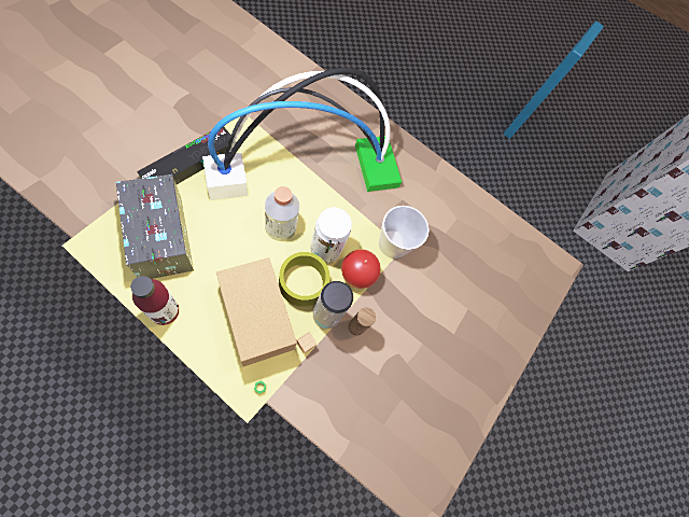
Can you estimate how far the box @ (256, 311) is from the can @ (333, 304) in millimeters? Approx. 133 millimetres
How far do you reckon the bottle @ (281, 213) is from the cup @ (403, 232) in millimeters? Approx. 266 millimetres
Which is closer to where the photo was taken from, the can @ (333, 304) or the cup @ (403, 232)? The can
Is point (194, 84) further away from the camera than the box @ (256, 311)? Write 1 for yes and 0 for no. 1
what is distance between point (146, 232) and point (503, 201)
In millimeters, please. Approx. 1736 millimetres
